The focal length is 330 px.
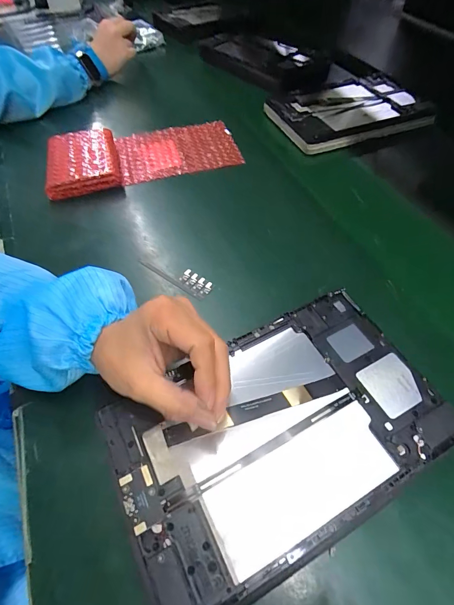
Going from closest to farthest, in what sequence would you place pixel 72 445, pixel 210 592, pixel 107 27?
pixel 210 592 → pixel 72 445 → pixel 107 27

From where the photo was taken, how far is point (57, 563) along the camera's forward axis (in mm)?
234

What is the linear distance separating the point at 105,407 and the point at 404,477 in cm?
22.3

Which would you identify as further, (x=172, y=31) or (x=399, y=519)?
(x=172, y=31)

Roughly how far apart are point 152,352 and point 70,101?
588 millimetres

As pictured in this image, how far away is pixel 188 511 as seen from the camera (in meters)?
0.219

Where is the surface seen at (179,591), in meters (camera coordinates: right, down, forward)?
(-0.028, 0.172, 0.197)

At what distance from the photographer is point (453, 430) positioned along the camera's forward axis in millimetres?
242

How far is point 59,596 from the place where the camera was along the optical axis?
0.223 meters

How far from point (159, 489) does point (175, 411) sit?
6.2 centimetres

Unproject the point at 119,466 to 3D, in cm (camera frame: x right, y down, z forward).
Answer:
(-7.7, 11.8, 23.8)

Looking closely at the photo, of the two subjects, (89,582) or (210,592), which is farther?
(89,582)

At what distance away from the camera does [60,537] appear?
242mm

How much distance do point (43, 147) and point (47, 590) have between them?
59.8 centimetres

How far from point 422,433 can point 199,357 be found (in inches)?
6.93

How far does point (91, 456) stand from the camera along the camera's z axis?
0.857 feet

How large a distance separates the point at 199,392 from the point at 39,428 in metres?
0.166

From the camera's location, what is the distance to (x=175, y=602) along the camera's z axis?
0.638ft

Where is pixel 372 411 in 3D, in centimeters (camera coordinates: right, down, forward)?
(11.2, 8.4, 25.5)

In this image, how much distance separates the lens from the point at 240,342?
289 mm

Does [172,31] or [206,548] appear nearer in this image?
[206,548]

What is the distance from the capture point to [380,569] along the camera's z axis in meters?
0.222

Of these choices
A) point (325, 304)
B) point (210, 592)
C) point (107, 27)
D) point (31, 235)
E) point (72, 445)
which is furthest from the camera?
point (107, 27)
